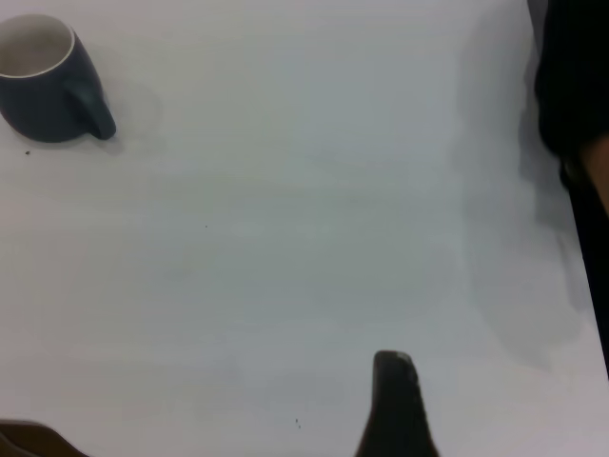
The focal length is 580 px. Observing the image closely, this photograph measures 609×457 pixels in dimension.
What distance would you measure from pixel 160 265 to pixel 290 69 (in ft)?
0.842

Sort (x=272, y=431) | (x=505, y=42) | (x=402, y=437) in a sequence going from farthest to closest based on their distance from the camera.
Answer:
(x=505, y=42)
(x=272, y=431)
(x=402, y=437)

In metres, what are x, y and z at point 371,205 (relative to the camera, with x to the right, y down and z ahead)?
(0.068, -0.027, 0.545)

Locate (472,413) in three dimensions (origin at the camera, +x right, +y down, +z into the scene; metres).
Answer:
(0.137, 0.143, 0.461)

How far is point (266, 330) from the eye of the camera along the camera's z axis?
48.5 centimetres

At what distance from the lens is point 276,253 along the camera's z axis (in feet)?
1.701

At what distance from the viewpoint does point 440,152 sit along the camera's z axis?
0.576 meters

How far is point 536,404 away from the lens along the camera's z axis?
0.466m

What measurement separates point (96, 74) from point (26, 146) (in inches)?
3.79

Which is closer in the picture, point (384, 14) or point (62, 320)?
point (62, 320)

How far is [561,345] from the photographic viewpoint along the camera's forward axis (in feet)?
1.606

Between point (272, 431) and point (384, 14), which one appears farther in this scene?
point (384, 14)

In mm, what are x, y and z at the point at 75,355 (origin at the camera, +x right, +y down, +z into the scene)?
(-180, 99, 470)

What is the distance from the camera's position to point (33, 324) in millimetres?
481

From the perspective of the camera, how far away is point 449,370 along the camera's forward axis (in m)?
0.476

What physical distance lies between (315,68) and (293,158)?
119mm

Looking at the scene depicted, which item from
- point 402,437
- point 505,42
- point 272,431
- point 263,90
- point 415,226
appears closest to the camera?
point 402,437

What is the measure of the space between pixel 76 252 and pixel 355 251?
24.6 cm

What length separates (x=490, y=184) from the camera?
22.10 inches

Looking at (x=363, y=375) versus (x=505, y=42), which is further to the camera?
(x=505, y=42)

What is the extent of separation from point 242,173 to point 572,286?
0.316 m

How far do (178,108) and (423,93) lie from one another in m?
0.255

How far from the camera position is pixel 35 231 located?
0.520 meters
